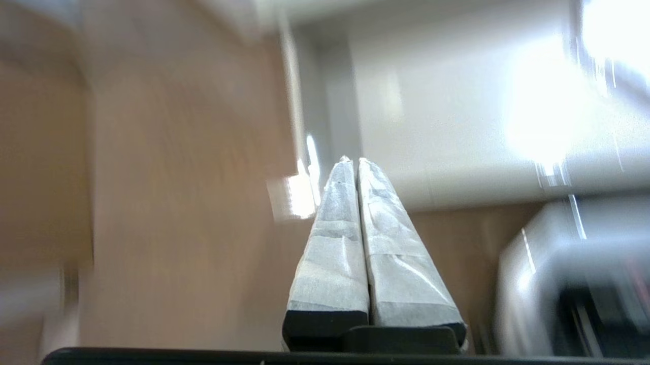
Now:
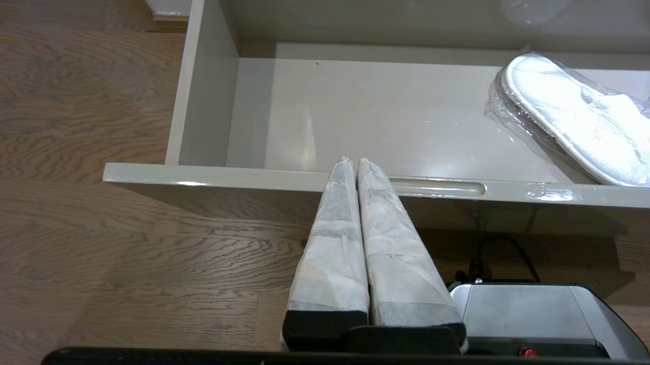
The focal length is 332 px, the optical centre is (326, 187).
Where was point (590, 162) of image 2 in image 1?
out of view
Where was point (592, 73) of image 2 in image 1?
out of view
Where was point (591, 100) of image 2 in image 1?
out of view
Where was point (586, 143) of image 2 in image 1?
out of view
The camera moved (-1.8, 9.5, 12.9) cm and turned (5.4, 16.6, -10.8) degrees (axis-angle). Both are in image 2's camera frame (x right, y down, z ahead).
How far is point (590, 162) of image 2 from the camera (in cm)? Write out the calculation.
Same point in image 1: out of view, so can't triangulate
Depth: about 47.3 cm
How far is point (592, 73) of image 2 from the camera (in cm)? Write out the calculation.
Same point in image 1: out of view, so can't triangulate
Depth: about 54.4 cm
